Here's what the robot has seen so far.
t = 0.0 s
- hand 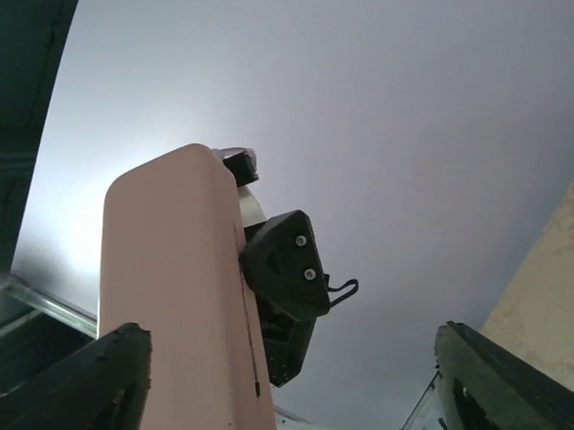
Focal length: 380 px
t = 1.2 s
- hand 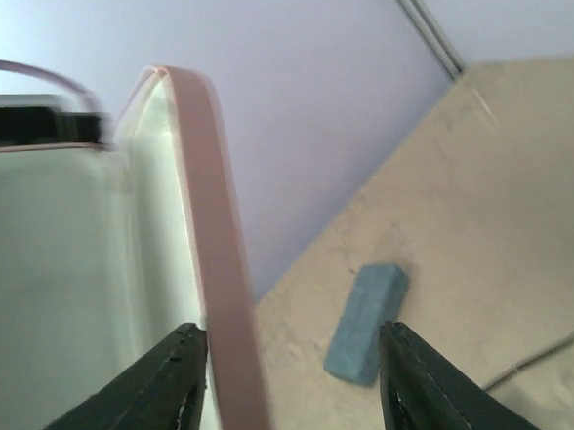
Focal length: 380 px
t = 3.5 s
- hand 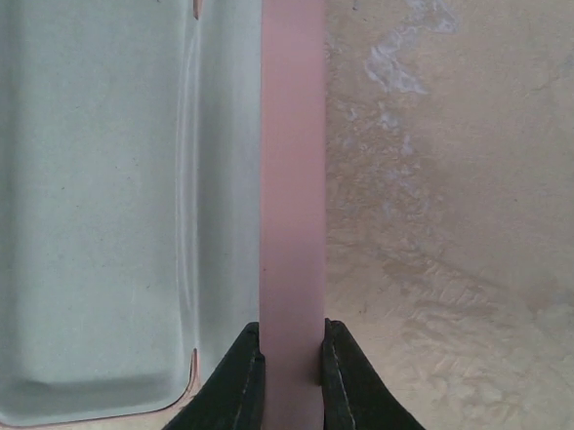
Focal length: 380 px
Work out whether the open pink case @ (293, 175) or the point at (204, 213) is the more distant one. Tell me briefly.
the point at (204, 213)
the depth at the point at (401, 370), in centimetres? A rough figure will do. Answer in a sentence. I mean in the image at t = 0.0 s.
Its depth is about 78 centimetres.
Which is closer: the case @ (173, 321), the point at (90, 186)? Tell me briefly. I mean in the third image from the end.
the case @ (173, 321)
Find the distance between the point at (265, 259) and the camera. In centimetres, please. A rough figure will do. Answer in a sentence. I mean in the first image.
It's 19 centimetres away.
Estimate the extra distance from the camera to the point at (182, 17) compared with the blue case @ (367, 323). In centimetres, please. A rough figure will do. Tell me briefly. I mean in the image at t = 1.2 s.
13 centimetres behind.
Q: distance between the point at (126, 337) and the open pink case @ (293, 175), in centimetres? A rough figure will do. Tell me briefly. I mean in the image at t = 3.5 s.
11 centimetres
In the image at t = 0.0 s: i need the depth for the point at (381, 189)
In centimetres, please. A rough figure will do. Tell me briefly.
Depth: 72 centimetres.
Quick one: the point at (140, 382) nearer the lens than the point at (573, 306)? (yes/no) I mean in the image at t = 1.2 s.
Yes
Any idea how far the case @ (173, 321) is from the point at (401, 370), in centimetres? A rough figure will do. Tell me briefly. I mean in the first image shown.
Roughly 74 centimetres in a straight line.
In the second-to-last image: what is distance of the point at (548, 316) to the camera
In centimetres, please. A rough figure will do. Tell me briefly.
37 centimetres from the camera.
